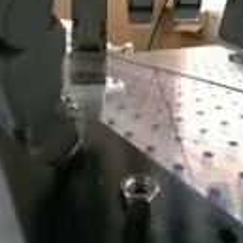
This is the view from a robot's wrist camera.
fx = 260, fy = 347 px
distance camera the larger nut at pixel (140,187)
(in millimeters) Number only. 91
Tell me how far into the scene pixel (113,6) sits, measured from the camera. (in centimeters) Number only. 300.4
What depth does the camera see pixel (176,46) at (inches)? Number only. 131.6
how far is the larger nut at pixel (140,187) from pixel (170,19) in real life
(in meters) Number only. 3.503
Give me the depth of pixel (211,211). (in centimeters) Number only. 10.1
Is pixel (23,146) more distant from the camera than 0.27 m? no
